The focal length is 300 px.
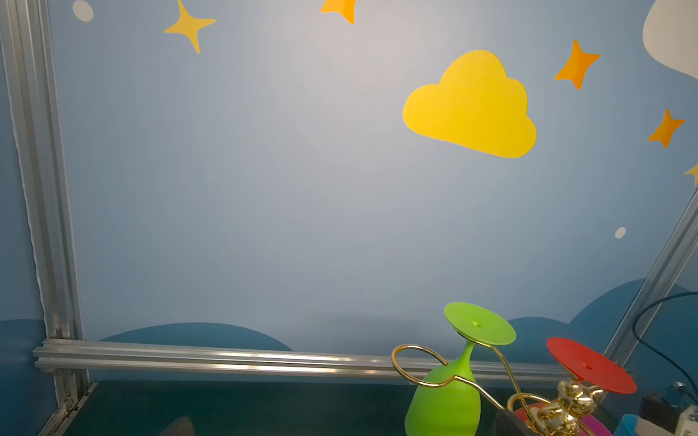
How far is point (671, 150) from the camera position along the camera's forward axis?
621 millimetres

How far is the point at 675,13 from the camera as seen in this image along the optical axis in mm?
543

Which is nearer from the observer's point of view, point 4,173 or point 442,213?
point 4,173

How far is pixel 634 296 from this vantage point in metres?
0.721

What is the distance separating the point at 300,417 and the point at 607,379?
43.1cm

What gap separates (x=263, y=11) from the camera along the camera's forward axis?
41.6 centimetres

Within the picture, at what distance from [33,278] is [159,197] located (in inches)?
8.03

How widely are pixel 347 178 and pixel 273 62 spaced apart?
0.602 ft

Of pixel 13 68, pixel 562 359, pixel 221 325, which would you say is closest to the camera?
pixel 562 359

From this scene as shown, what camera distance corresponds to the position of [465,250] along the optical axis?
0.582m

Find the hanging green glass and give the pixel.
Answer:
(444, 418)

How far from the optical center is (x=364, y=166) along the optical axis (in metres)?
0.495

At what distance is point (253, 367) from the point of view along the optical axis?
493 millimetres

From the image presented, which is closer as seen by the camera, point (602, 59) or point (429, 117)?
point (429, 117)

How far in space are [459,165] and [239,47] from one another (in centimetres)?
37.6

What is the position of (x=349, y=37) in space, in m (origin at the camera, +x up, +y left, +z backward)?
(0.228, 0.001, -0.445)

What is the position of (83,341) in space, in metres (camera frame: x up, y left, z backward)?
(-0.180, 0.416, -0.435)

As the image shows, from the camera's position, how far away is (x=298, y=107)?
0.453 m
